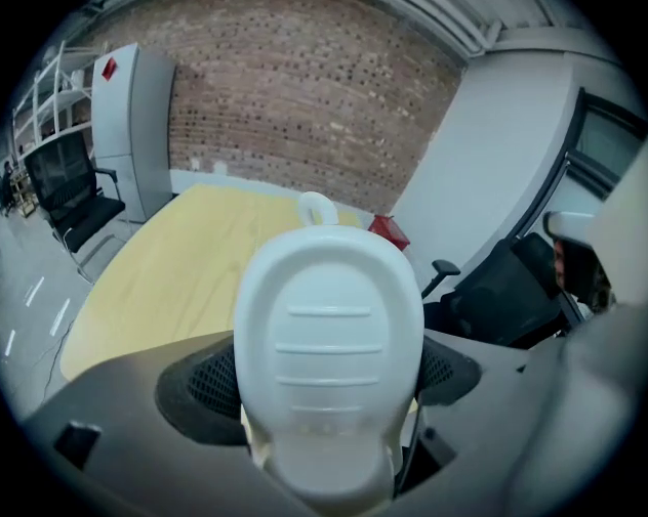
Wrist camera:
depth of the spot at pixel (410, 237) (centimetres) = 152
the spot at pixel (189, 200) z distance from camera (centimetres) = 33
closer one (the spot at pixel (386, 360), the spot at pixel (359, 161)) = spot at pixel (386, 360)
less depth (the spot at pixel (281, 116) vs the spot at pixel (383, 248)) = spot at pixel (383, 248)
